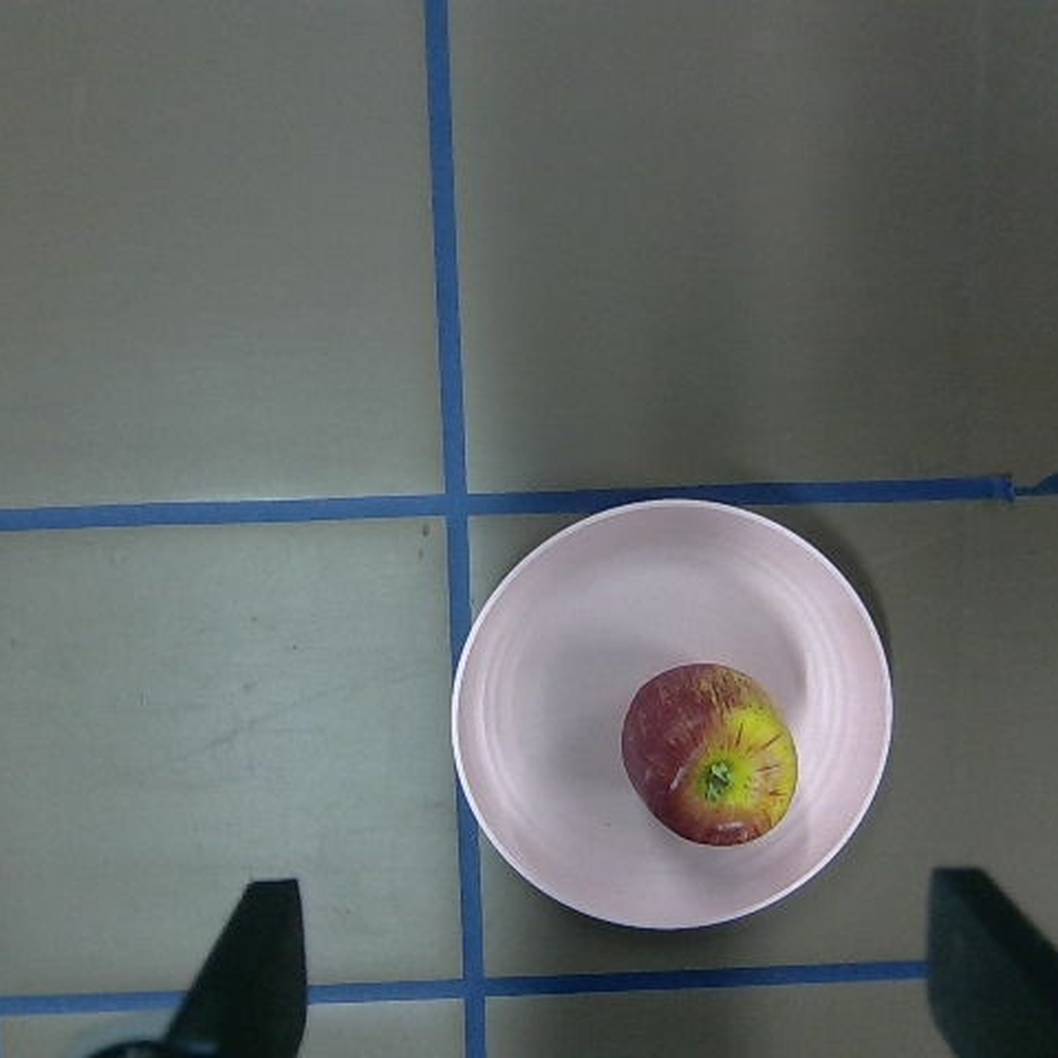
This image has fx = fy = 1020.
(1) Should I tell someone to clear more table space for the bowl at [646, 589] than for the apple?
Solution: Yes
(2) At the same range, which of the apple or the bowl at [646, 589] would return fewer points to a depth camera?
Solution: The apple
(3) Would cropping away the left half of this picture keep the apple in view?
Solution: Yes
